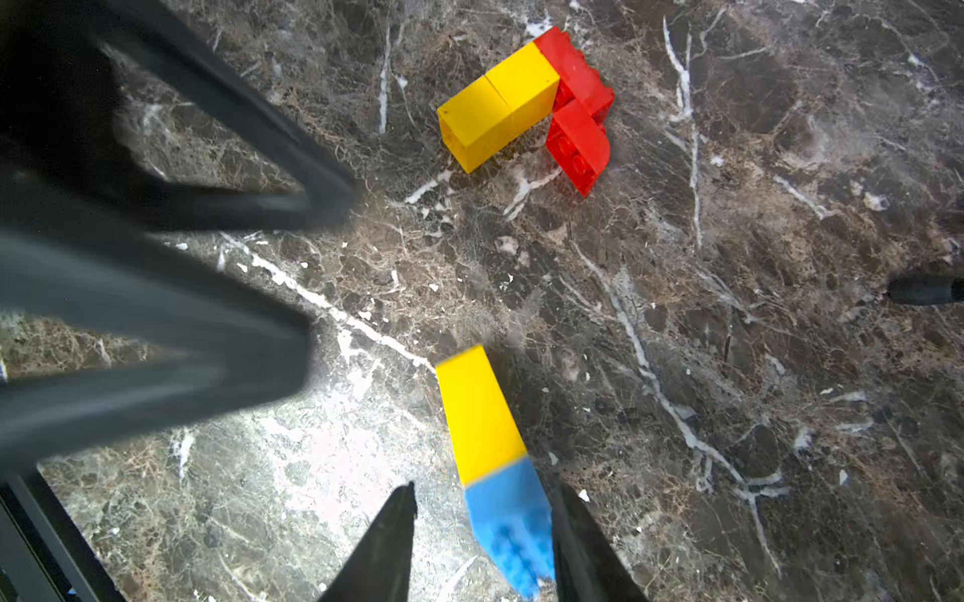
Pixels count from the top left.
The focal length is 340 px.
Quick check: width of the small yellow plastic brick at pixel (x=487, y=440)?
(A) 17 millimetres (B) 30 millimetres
B

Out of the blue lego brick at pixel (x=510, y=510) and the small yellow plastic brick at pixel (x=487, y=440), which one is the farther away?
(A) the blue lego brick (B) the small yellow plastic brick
B

